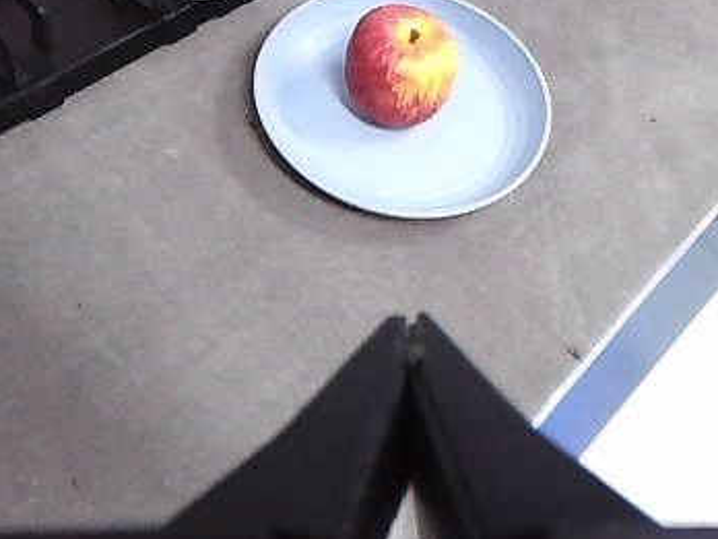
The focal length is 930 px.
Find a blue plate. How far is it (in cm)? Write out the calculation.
Pixel: (444, 166)
Opposite edges: (261, 54), (543, 148)
Apparent size = √((543 - 261)² + (148 - 54)²) = 297 px
True size ≈ 19.6 cm
Depth = focal length · true size / apparent size = 930 · 19.6 / 297 = 61.4 cm
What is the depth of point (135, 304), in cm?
52.4
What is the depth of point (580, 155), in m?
0.633
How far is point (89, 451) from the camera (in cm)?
47.4
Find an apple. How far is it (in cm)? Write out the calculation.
Pixel: (403, 56)
Opposite edges: (380, 124), (419, 9)
Apparent size = √((419 - 380)² + (124 - 9)²) = 121 px
True size ≈ 7.8 cm
Depth = focal length · true size / apparent size = 930 · 7.8 / 121 = 60.0 cm
